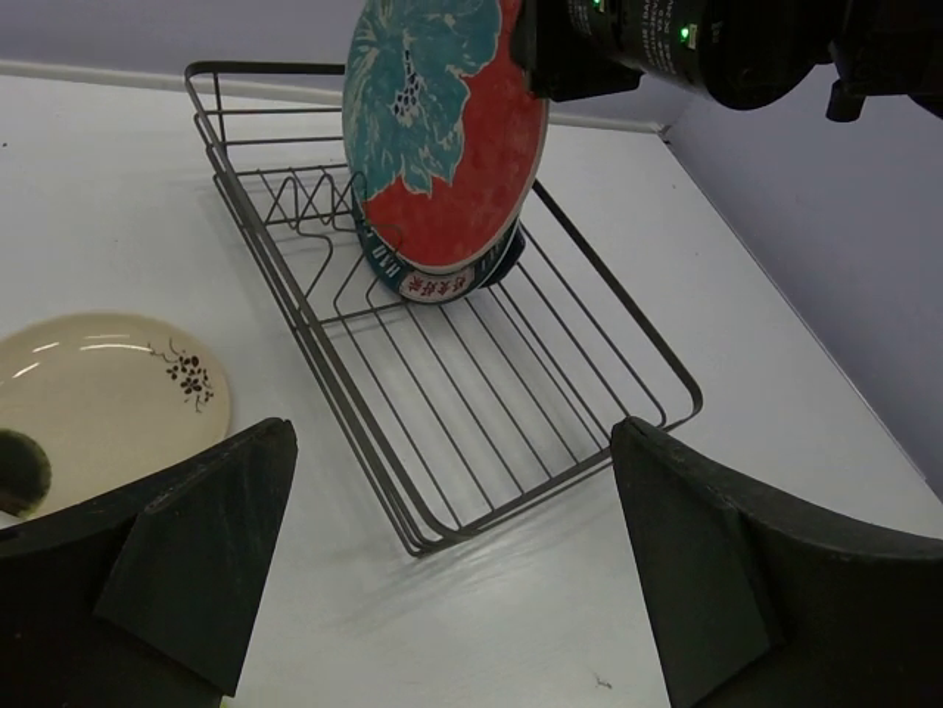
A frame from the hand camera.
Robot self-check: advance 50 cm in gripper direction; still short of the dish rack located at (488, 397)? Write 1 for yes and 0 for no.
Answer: 0
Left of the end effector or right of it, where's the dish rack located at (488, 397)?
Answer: right
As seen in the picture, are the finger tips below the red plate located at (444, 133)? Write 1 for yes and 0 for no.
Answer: 1
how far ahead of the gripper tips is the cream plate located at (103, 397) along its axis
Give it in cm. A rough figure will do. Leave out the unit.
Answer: 14
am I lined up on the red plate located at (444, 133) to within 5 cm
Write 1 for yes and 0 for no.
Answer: 0
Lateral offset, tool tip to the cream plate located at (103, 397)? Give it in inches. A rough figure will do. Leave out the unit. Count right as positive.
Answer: -9
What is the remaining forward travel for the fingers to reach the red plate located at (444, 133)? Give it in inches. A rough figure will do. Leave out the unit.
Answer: 12
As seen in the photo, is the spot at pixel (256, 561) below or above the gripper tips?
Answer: below
